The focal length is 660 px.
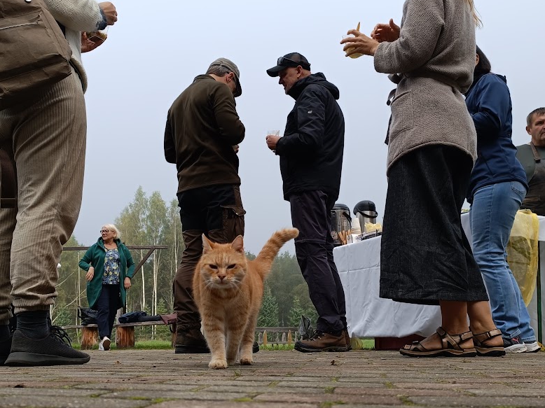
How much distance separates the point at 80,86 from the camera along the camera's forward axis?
11.5ft

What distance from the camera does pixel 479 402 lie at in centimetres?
188

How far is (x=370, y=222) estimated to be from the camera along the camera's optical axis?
29.0 ft

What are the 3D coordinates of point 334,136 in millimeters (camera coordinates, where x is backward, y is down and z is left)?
(-5579, -562, -519)

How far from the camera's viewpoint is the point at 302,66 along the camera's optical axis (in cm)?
588

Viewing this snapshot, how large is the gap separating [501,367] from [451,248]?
825 mm

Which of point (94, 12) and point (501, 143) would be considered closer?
point (94, 12)

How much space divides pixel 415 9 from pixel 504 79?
4.25ft

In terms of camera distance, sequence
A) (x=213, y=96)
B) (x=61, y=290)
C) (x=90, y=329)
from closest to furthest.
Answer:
(x=213, y=96)
(x=90, y=329)
(x=61, y=290)

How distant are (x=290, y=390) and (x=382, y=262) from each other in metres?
2.04

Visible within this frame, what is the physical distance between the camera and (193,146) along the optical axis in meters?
5.03

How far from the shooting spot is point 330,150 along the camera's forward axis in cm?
551

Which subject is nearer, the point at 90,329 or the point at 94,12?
the point at 94,12

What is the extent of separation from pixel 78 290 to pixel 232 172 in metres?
32.2

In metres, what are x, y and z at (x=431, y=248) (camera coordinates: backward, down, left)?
(-3.88, 0.26, -0.93)

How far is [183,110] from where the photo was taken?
16.9 ft

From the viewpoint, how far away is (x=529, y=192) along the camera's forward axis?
6600 millimetres

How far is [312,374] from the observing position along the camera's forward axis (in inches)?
114

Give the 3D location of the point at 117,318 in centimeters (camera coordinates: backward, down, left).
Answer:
(-1169, 204, 277)

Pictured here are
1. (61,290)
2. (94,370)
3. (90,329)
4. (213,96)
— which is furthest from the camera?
(61,290)

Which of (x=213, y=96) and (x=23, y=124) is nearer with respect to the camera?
(x=23, y=124)

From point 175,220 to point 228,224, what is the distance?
130 feet

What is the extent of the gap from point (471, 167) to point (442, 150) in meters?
0.31
